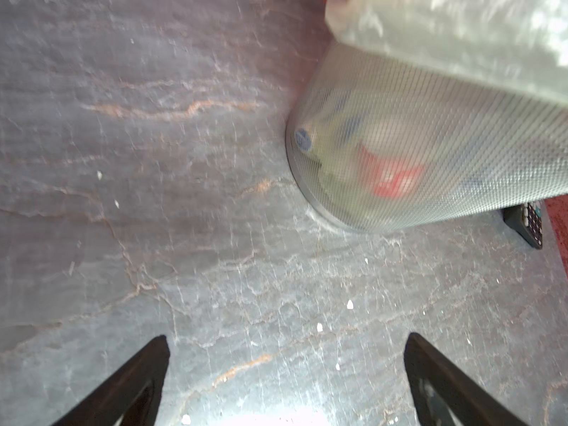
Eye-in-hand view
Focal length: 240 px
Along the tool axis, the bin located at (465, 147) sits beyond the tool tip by 94 millimetres.
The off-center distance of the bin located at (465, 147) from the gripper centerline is 116 millimetres to the right.
